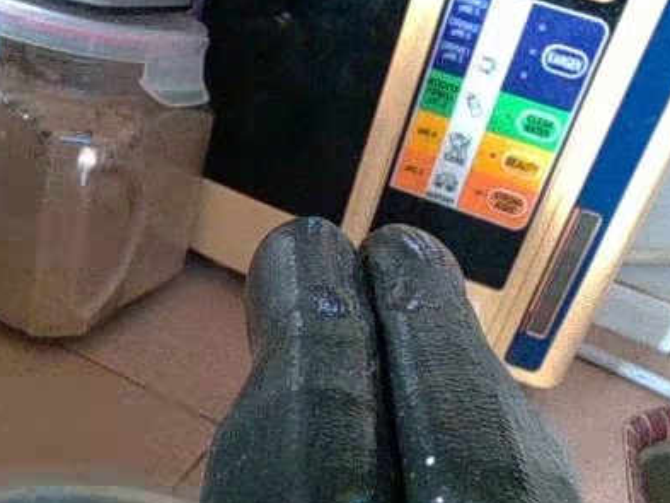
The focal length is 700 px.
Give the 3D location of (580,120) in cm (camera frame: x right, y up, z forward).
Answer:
(10.8, 5.8, 30.6)

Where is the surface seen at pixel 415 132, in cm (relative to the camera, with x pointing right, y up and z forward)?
(3.7, 5.6, 32.4)

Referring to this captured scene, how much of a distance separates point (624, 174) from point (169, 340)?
227 mm

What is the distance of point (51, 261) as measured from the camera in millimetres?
277

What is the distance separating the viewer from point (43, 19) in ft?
0.831

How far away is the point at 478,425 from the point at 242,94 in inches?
11.81

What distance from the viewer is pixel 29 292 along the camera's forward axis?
11.14 inches

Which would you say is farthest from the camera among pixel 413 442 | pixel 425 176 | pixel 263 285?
pixel 425 176

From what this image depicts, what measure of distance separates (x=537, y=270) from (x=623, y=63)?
0.100 metres

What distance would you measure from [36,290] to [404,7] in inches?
7.92

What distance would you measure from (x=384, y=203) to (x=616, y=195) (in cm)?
10.6

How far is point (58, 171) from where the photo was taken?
10.23 inches

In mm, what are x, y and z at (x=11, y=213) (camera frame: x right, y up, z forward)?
(-129, 15, 270)

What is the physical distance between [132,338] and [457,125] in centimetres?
18.5

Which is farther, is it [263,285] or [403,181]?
[403,181]

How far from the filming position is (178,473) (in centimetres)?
26.7

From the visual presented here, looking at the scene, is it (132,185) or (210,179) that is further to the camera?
(210,179)

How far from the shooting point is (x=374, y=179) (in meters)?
0.337

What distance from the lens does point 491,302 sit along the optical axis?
0.344 m

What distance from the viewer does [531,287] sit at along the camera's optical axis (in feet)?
1.108

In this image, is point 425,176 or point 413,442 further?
point 425,176

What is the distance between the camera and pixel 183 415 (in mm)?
297

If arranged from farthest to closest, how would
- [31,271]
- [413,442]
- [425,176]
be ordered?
[425,176] → [31,271] → [413,442]
